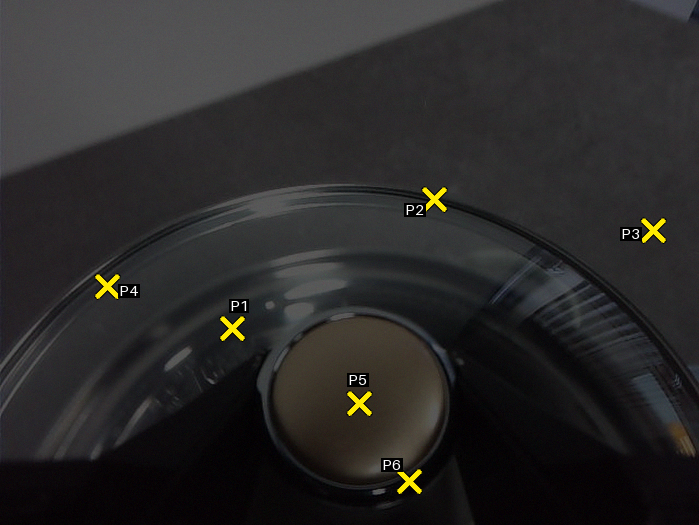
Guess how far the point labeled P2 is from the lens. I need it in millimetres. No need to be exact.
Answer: about 186 mm
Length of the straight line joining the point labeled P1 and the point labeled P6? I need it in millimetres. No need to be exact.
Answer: about 99 mm
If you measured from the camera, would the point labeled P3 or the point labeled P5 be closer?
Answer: the point labeled P5
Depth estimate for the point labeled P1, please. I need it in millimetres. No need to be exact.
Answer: about 173 mm
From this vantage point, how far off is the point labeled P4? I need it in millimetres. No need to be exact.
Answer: about 167 mm
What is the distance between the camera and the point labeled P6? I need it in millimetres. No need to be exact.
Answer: about 91 mm
